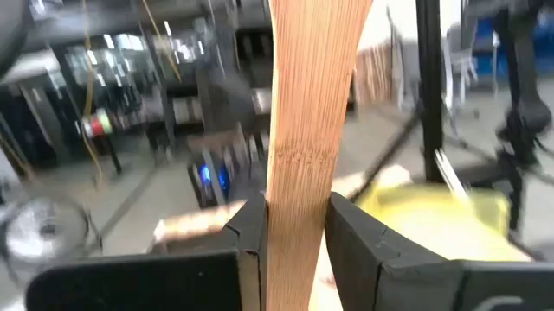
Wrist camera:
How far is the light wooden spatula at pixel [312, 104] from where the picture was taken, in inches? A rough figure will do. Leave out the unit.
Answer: 4
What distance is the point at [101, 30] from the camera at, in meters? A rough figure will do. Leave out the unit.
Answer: 4.04
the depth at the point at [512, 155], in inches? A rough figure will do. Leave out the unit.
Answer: 29
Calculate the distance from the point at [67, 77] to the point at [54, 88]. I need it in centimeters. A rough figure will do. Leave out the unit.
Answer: 26
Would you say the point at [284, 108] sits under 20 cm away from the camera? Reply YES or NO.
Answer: YES
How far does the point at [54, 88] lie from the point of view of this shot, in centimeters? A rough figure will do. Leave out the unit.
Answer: 416
